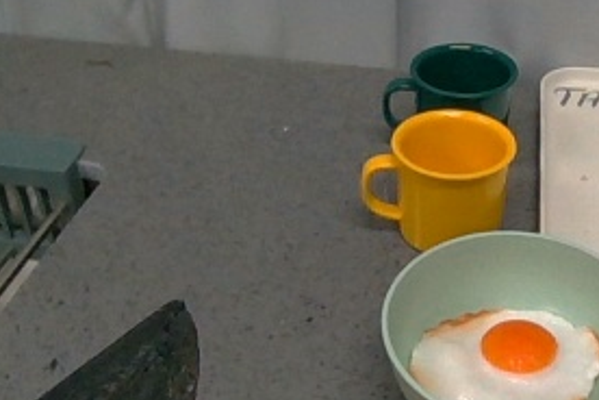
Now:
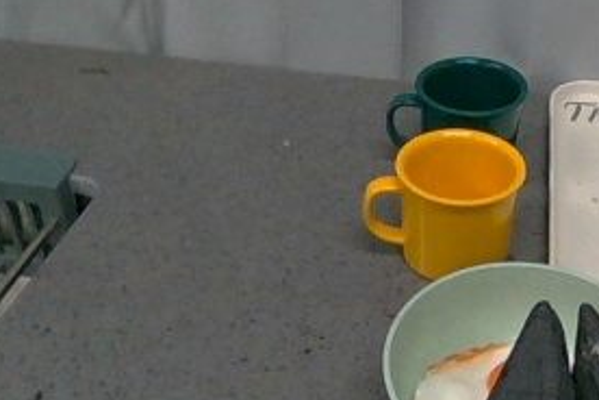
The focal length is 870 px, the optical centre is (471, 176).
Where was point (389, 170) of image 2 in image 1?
[385, 150]
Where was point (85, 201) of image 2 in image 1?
[93, 185]
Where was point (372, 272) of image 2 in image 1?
[370, 247]
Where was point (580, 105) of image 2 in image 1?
[569, 90]
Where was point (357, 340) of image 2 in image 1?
[356, 309]
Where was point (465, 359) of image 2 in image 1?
[459, 323]
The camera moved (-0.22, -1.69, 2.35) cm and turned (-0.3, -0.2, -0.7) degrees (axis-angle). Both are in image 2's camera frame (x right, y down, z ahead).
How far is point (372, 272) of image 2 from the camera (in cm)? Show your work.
In image 1: (370, 247)
Lens distortion: small
With the camera's turn undone = (370, 247) rotated by (0.3, 0.2, 0.7) degrees = (372, 241)
Disparity in y = 241 - 272 = -31 px
Pixels from centre = 241 - 176 = 65 px
Depth = (focal length * move down - pixels from centre * move ahead) / disparity = (870 * (-1.69) - 65 * 2.35) / (-31) = (-1470.3 - 152.75) / (-31) = -1623.05 / (-31) = 52.4 cm
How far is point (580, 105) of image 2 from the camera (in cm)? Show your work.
In image 1: (569, 90)
Lens distortion: small
With the camera's turn undone = (569, 90) rotated by (0.3, 0.2, 0.7) degrees = (573, 87)
Disparity in y = 87 - 105 = -18 px
Pixels from centre = 87 - 176 = -89 px
Depth = (focal length * move down - pixels from centre * move ahead) / disparity = (870 * (-1.69) - (-89) * 2.35) / (-18) = (-1470.3 - (-209.15)) / (-18) = -1261.15 / (-18) = 70.1 cm
